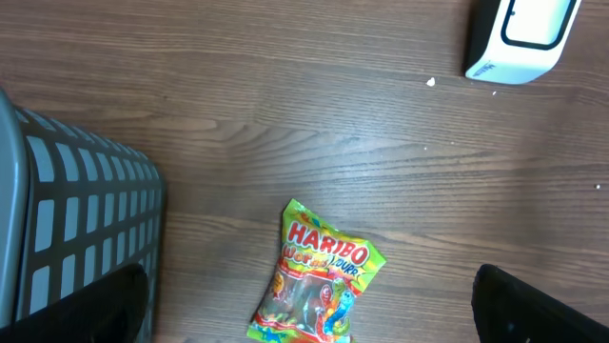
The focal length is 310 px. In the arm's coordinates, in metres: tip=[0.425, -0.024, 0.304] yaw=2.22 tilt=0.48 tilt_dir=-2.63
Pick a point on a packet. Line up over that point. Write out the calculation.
Packet: pixel (330, 262)
Spot straight below the gripper: (289, 202)
Error right in the picture ~ 0.050 m
Error up in the picture ~ -0.070 m
Picture right, in the arm's axes = (cos(yaw), sin(yaw)) = (cos(2.22), sin(2.22)) = (-0.605, 0.797)
Picture up, in the arm's axes = (-sin(yaw), cos(yaw)) = (-0.797, -0.605)
Move = error right * picture right + error up * picture up = 0.050 * (-0.605, 0.797) + (-0.070) * (-0.797, -0.605) = (0.026, 0.082) m
Target = tip + move = (0.425, -0.024) + (0.026, 0.082) = (0.451, 0.058) m
Length of the move = sqrt(0.026**2 + 0.082**2) = 0.086 m
Lined up to begin with (within 0.02 m)? 0.086 >= 0.02, so no
